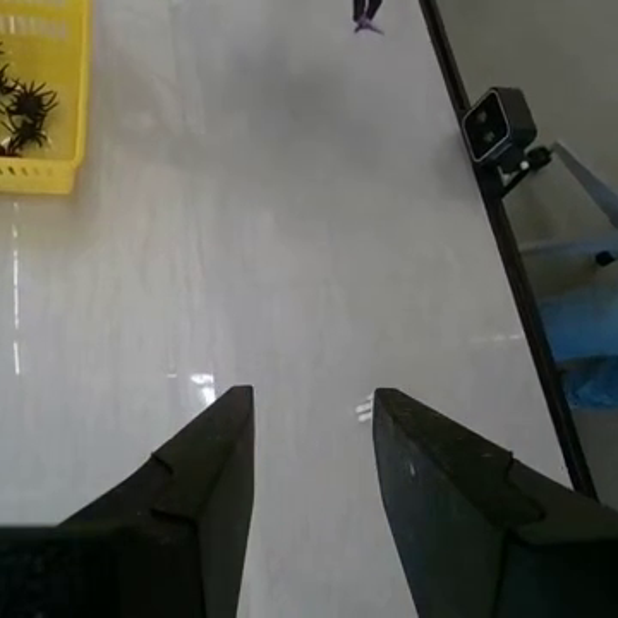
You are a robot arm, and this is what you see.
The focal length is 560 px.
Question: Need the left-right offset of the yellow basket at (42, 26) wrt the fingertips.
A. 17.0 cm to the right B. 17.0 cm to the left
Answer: B.

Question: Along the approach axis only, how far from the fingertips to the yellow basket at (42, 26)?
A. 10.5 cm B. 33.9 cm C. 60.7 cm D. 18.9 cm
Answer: B.

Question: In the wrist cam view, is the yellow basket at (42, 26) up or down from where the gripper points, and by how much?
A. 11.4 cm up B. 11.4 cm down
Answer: A.

